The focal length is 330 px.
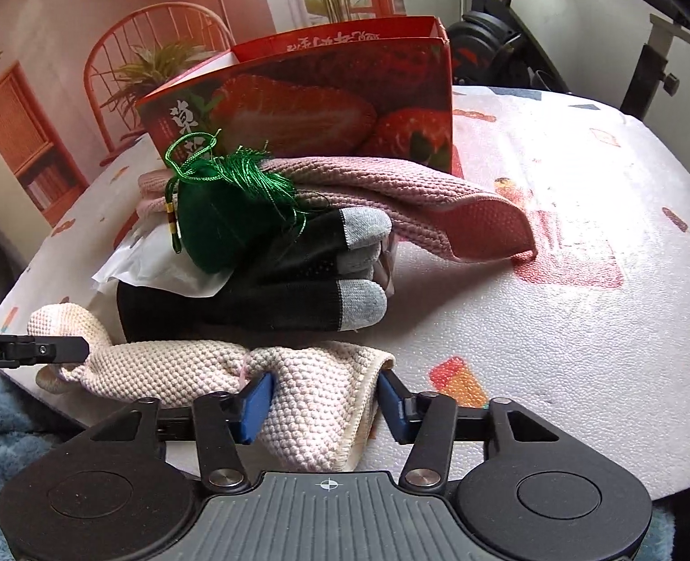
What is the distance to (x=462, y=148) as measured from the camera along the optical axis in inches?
12.41

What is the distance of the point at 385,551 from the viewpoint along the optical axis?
38mm

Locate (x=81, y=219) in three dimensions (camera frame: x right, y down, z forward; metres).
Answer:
(-0.417, -0.105, 0.405)

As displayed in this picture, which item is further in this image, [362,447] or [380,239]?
[380,239]

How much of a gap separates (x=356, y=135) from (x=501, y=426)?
247 mm

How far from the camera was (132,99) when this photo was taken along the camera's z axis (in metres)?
0.647

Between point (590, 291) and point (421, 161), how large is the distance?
0.555ft

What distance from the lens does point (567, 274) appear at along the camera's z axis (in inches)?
7.64

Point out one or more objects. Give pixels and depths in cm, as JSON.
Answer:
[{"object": "cream knitted cloth", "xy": [184, 369], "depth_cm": 14.9}, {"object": "open red strawberry box", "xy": [319, 108], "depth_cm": 24.8}, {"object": "white patterned table", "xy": [564, 301], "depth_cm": 18.1}, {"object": "pink knitted cloth", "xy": [408, 198], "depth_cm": 17.4}, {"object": "green tasselled pouch", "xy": [211, 225], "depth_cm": 17.1}, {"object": "potted plant", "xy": [152, 68], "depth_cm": 61.7}]

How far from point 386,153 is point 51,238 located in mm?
545

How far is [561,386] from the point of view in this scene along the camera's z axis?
0.147 m

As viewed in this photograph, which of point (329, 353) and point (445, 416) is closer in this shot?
point (445, 416)

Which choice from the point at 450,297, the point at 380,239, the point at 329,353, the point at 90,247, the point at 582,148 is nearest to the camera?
the point at 329,353

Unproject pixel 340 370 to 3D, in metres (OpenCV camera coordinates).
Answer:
(-0.002, 0.037, 0.134)

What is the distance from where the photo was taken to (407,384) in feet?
0.550

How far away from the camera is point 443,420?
3.12 inches

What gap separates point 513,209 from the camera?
18.4 centimetres

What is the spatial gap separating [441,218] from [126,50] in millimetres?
883
